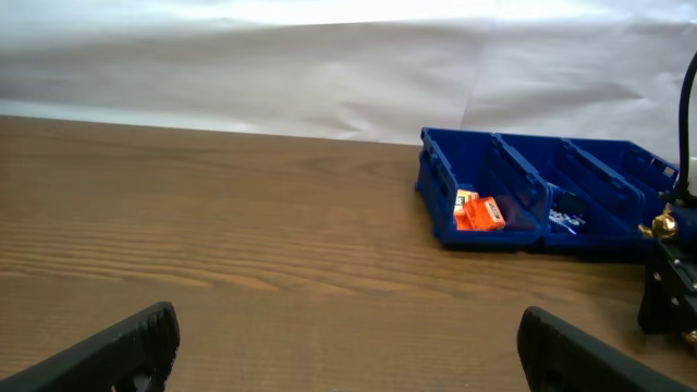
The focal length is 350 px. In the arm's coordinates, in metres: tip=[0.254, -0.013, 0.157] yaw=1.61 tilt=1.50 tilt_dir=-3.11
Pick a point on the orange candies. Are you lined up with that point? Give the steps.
Orange candies: pixel (478, 212)
Going straight down, the gripper lands: below the image
Gap right in the image ≈ 0.148 m
Gap up in the image ≈ 0.271 m
Image right, in the arm's axes = (cos(yaw), sin(yaw)) = (cos(1.61), sin(1.61)) = (-0.039, 0.999)
Image up, in the arm's axes = (-sin(yaw), cos(yaw)) = (-0.999, -0.039)
Move = gap right · image right + gap up · image up = 0.148 · (-0.039, 0.999) + 0.271 · (-0.999, -0.039) = (-0.277, 0.137) m
Goal = tip + move = (0.254, -0.013) + (-0.277, 0.137) = (-0.023, 0.124) m
Distance to move = √((-0.277)² + 0.137²) = 0.309 m
Lined up (within 0.02 m)? 0.309 ≥ 0.02, so no
